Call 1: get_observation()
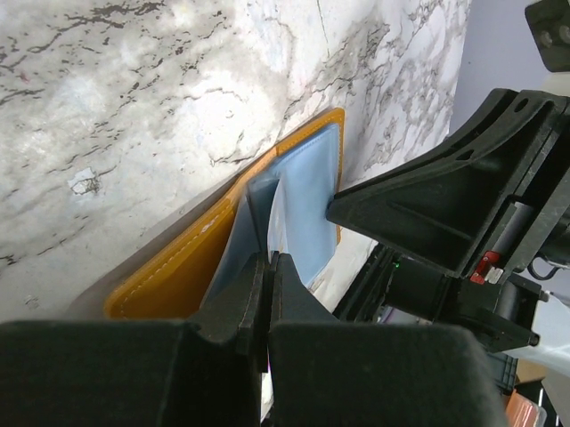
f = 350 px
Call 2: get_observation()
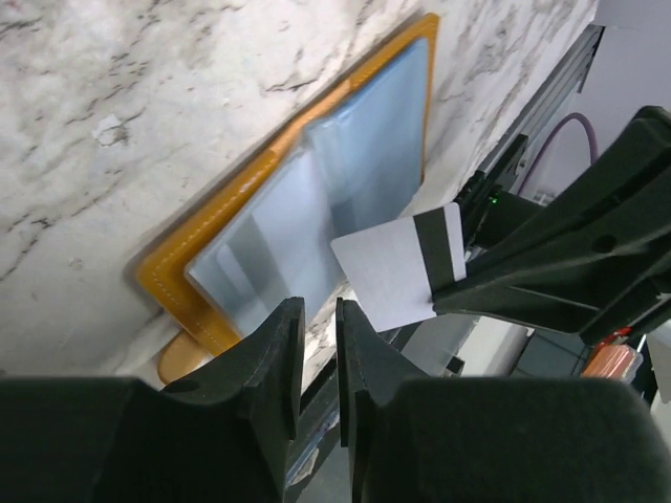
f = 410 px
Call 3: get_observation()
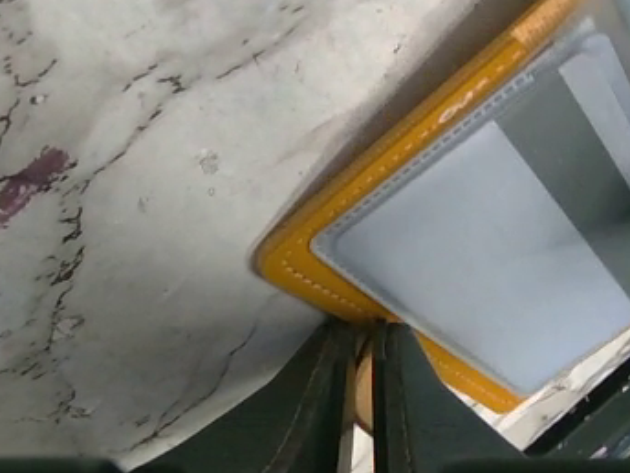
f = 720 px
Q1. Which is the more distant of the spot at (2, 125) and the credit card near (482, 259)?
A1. the credit card near (482, 259)

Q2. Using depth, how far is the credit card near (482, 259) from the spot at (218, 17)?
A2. 0.073 m

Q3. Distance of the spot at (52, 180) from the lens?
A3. 0.099 m

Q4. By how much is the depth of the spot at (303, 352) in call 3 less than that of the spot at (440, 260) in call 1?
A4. 0.074 m

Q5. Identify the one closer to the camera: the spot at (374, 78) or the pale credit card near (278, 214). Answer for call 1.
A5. the pale credit card near (278, 214)

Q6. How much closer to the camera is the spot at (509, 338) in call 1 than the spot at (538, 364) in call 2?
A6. 1.961 m

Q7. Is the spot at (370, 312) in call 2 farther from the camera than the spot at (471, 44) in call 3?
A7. yes

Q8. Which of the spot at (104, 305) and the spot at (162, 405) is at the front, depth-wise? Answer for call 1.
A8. the spot at (162, 405)

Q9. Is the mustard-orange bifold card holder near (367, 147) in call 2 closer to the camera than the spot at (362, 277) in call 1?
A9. yes

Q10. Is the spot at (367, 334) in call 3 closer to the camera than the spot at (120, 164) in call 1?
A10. no

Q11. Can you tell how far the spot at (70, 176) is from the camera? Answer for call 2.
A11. 0.093 m

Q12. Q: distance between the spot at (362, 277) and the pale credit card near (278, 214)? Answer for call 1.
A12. 0.212 m

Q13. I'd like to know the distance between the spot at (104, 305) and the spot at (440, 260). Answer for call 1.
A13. 0.169 m

